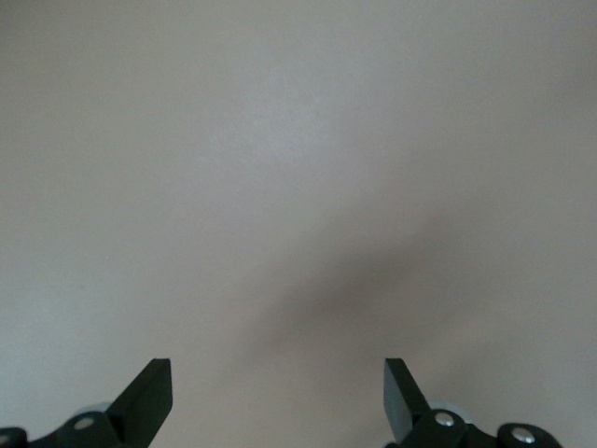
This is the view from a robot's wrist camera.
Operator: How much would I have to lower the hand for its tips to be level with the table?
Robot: 21.2 cm.
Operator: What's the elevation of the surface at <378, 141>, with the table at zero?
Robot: 0.0 cm.
